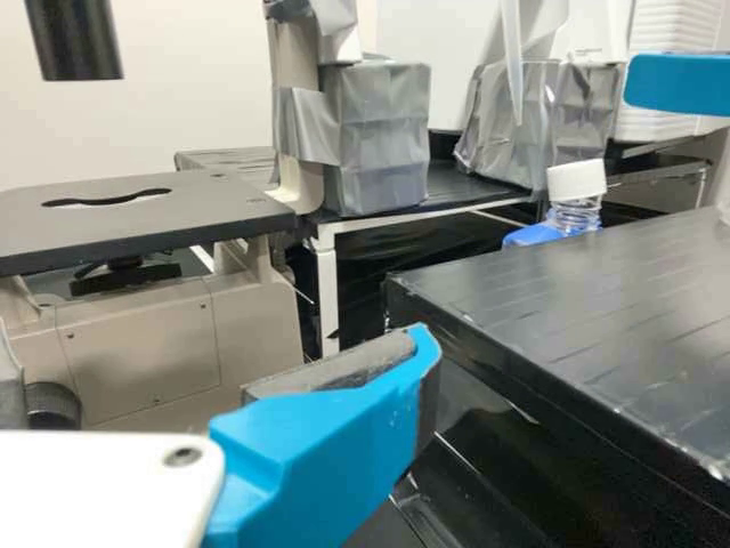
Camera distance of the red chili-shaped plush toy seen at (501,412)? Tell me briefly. I don't see the red chili-shaped plush toy anywhere in the frame.
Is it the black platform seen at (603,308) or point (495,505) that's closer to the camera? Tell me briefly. the black platform seen at (603,308)
